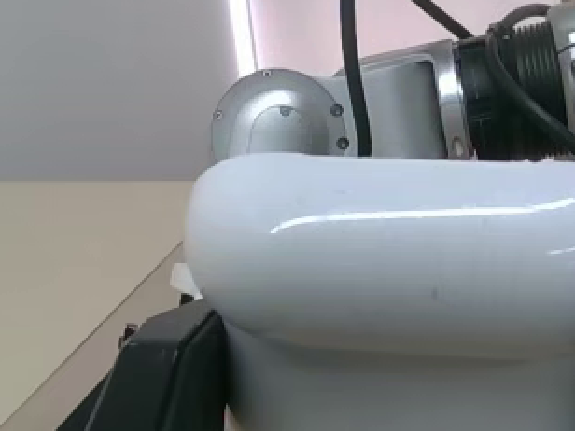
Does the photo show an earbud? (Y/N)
N

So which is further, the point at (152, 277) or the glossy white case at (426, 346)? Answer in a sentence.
As for the point at (152, 277) and the glossy white case at (426, 346), the farther away is the point at (152, 277).

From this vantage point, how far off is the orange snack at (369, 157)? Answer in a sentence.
I'd need a view that shows the orange snack, and this one doesn't.

